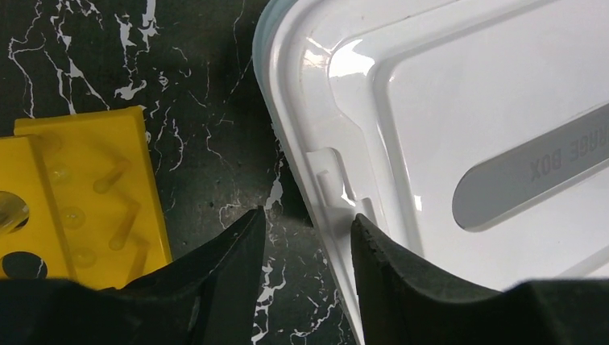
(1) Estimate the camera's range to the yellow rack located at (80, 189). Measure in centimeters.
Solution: 24.5 cm
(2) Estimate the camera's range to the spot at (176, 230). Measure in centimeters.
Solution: 28.5 cm
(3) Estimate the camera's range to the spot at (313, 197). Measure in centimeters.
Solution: 14.4 cm
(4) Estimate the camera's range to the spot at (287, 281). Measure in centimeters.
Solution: 32.5 cm
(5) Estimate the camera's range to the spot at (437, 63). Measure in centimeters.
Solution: 14.2 cm
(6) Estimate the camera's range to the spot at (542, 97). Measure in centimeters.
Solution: 16.3 cm
